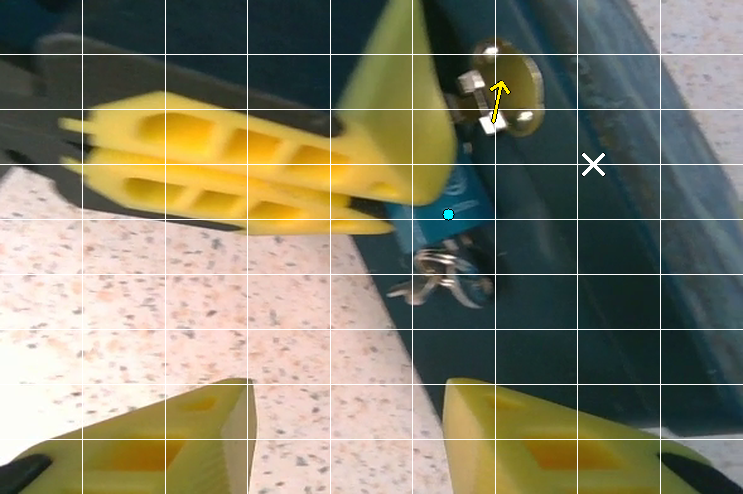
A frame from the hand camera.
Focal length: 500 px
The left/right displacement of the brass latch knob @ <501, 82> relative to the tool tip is 3.1 centimeters to the right.
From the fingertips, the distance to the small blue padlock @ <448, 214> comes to 4.2 centimeters.
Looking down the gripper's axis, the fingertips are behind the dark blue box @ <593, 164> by 1.9 centimeters.
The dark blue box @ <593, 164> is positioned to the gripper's right.
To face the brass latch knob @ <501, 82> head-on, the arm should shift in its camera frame up.
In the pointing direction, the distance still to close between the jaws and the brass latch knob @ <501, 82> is 3.5 centimeters.
